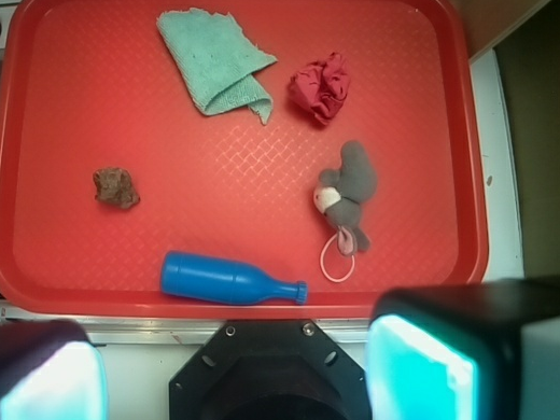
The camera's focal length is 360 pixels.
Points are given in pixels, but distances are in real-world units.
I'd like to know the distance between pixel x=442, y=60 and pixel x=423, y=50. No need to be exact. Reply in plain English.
A straight line from pixel x=442, y=60 to pixel x=423, y=50 would be 0.02 metres long.

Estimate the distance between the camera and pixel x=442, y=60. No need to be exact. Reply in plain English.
Looking through the camera, pixel x=442, y=60 is about 0.32 metres away.

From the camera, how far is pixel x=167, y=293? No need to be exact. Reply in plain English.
The z-distance from the camera to pixel x=167, y=293 is 0.28 metres.

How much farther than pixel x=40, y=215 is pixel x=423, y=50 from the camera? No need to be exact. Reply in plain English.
Seen from the camera, pixel x=423, y=50 lies further off than pixel x=40, y=215 by about 0.05 metres.

